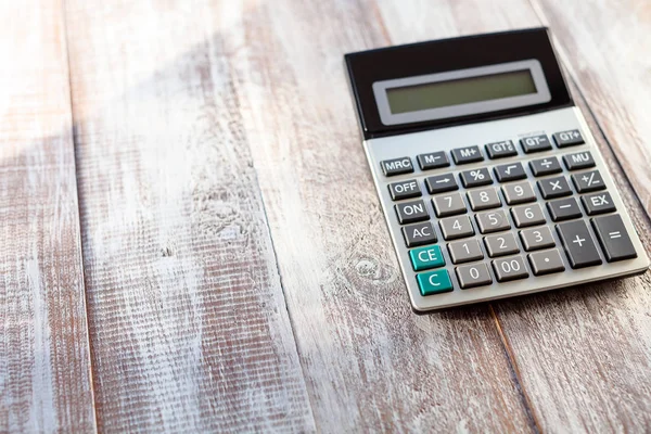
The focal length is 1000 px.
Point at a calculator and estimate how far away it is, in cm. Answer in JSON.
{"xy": [487, 169], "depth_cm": 54.0}
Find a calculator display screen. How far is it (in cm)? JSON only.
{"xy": [460, 91], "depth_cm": 56.7}
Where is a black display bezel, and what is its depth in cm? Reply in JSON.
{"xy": [450, 62], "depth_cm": 57.2}
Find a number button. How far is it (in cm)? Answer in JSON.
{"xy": [510, 269], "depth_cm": 50.7}
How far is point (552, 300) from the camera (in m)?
0.519
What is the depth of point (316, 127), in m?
0.575
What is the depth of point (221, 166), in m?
0.560
